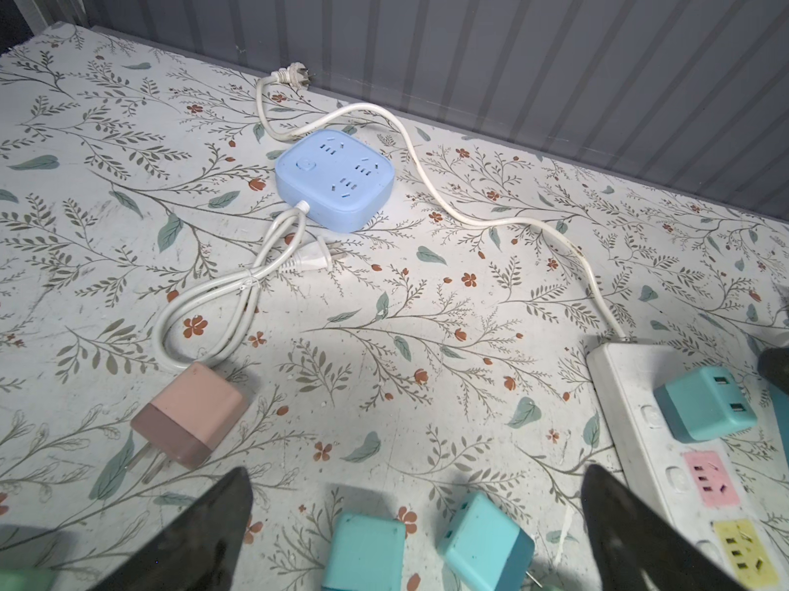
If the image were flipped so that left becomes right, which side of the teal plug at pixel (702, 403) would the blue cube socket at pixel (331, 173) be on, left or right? Right
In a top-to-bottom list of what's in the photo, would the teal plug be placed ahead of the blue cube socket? No
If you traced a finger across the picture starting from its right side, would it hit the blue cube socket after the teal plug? Yes
